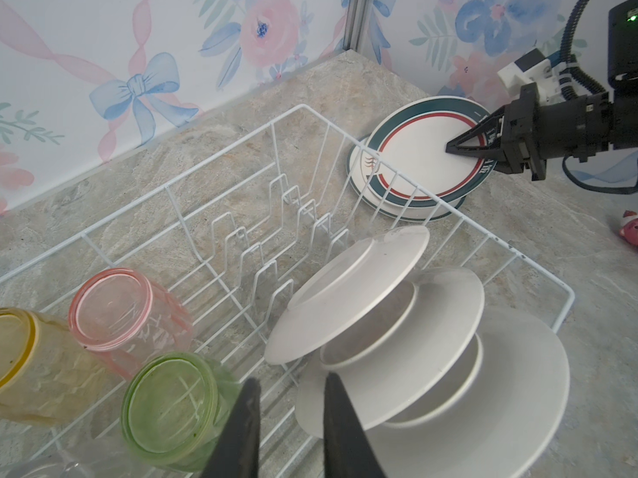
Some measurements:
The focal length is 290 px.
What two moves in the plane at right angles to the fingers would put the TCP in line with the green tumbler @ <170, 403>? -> Left: 77 mm, then down: 101 mm.
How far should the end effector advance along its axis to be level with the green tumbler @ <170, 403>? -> 65 mm.
